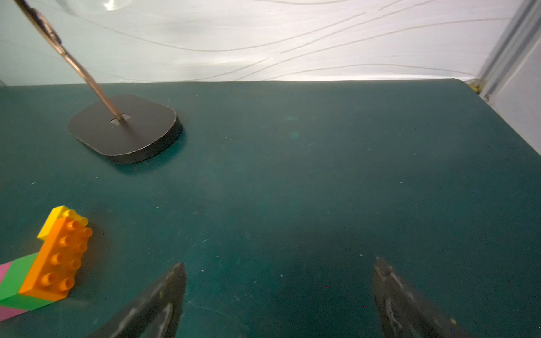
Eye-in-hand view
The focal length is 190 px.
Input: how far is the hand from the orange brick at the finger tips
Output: ~21.5 cm.
